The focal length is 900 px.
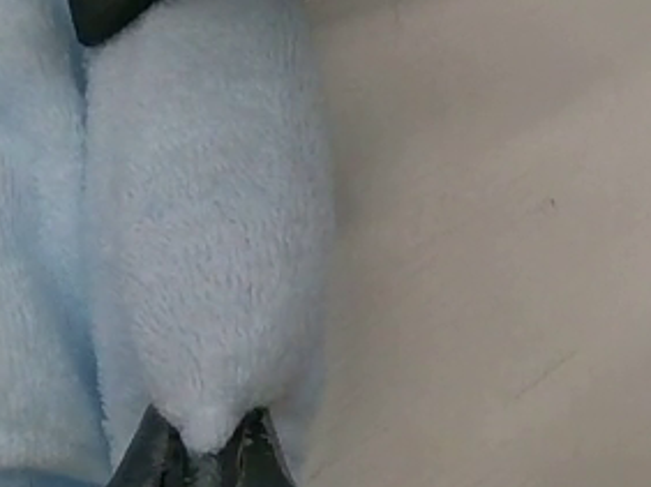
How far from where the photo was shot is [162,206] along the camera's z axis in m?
0.15

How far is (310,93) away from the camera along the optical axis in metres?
0.17

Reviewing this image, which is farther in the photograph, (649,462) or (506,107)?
(506,107)

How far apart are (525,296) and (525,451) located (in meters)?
0.04

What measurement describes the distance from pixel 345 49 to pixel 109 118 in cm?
8.2

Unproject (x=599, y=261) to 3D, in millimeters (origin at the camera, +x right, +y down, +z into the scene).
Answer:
(66, 5, 223)

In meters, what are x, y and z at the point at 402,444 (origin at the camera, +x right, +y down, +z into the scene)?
(0.016, 0.043, 0.193)

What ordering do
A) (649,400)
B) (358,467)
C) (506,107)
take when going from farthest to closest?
(506,107)
(649,400)
(358,467)

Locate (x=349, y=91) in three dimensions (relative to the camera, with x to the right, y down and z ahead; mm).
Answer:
(6, -37, 225)

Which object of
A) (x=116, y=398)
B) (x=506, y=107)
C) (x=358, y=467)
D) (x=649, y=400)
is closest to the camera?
(x=116, y=398)

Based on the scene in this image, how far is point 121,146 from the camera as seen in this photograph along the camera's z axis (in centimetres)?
16.0

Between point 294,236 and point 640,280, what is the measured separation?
110mm

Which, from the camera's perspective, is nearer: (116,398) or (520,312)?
(116,398)

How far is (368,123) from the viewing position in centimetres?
22.2

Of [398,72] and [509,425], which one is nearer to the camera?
[509,425]

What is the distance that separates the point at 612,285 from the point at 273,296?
0.11m

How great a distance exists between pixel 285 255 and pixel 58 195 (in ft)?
0.19

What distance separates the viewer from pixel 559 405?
0.673ft

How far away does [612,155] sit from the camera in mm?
236

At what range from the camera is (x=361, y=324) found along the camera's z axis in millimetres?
201

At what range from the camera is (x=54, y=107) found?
0.18 m

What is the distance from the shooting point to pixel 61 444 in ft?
0.52

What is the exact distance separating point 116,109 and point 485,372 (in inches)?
3.92
